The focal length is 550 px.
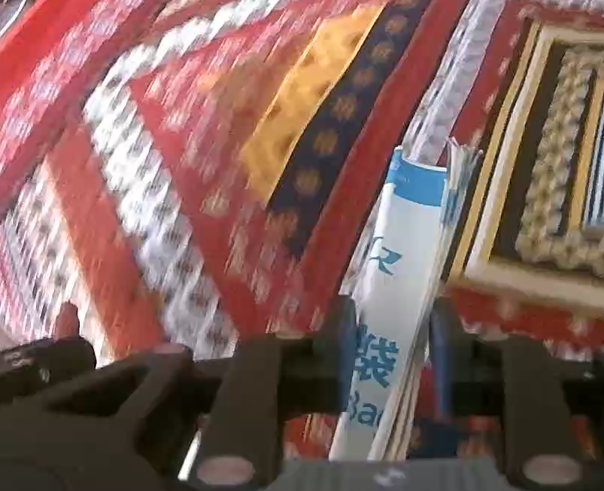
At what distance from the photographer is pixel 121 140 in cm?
38.2

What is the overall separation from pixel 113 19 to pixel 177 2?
61mm

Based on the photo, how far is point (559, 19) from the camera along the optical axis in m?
0.315

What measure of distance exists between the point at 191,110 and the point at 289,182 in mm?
107

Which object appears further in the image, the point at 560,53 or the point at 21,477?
the point at 560,53

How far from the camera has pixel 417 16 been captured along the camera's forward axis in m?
0.353

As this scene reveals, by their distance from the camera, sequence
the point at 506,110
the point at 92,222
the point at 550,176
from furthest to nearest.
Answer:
the point at 92,222 > the point at 506,110 > the point at 550,176

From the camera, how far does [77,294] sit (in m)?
0.326

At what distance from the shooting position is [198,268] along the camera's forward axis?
307mm

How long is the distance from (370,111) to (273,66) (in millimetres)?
89

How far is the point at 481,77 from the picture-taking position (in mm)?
309

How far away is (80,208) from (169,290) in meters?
0.105

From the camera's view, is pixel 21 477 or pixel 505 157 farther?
pixel 505 157

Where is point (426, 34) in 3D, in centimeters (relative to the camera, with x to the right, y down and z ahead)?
(7.9, -13.8, 34.2)

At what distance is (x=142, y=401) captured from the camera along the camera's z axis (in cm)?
7.8

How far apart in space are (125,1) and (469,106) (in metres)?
0.341

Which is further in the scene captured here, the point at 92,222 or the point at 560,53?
the point at 92,222

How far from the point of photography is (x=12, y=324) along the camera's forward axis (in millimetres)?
332

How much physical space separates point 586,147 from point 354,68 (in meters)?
0.154

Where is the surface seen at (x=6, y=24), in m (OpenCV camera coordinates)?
(-0.295, -0.199, 0.460)

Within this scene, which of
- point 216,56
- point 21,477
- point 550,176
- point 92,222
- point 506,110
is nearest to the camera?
point 21,477

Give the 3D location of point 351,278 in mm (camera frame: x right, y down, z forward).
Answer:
(24, 16, 275)

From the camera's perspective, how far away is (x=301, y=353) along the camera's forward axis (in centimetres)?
9.9
